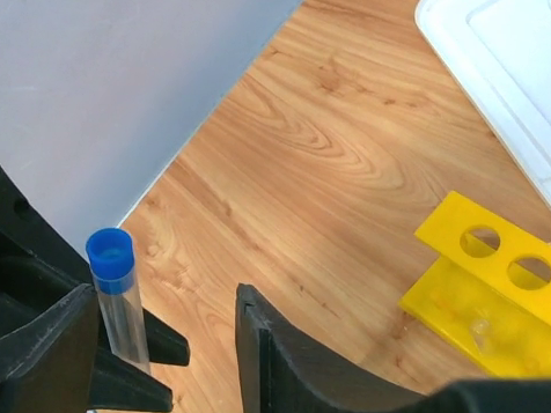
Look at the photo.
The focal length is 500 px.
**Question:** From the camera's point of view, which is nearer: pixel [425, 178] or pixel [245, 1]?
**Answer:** Pixel [425, 178]

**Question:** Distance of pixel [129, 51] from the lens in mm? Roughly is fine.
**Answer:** 535 millimeters

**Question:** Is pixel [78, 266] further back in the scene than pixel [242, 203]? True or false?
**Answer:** False

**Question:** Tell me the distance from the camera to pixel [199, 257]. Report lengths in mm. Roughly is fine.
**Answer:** 525 millimeters

